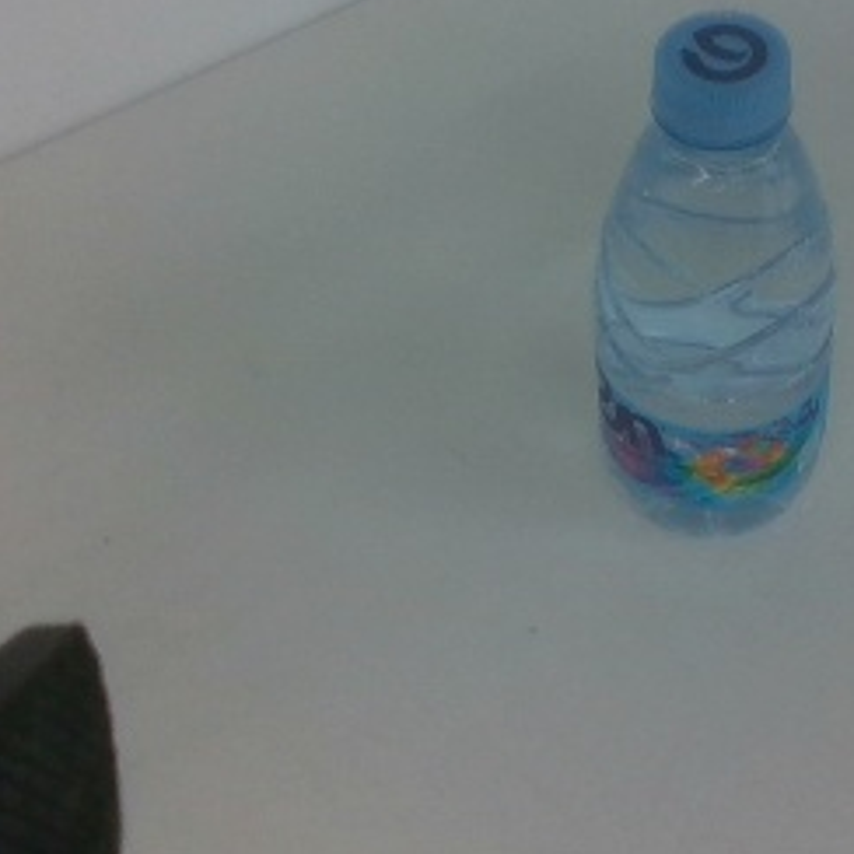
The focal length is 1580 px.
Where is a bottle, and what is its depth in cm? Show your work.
Location: (715, 267)
Edge pixels: (596, 271), (834, 271)
Span in the image = 834 − 596 = 238 px
Actual span ≈ 6.1 cm
Depth = focal length × actual span ÷ span in the image = 1580 × 6.1 ÷ 238 = 40.5 cm
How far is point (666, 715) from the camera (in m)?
0.428
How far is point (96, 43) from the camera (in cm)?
58.4
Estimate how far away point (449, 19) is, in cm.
63.7
